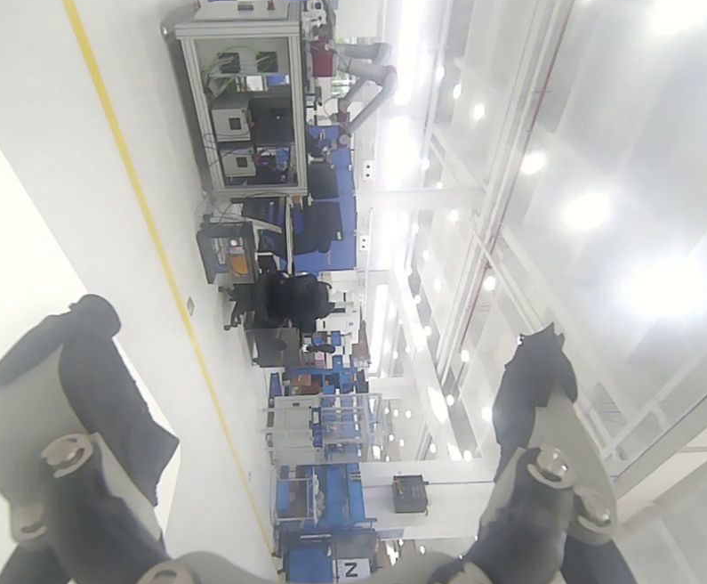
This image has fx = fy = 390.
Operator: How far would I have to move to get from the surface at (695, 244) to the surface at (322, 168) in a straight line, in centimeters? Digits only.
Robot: 381.4
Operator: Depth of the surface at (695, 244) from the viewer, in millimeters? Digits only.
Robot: 4311
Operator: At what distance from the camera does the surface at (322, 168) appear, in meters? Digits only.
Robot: 3.927
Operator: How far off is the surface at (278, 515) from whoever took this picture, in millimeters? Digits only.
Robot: 6396
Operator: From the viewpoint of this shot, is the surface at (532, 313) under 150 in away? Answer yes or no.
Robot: No.
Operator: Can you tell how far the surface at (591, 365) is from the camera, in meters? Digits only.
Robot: 5.685
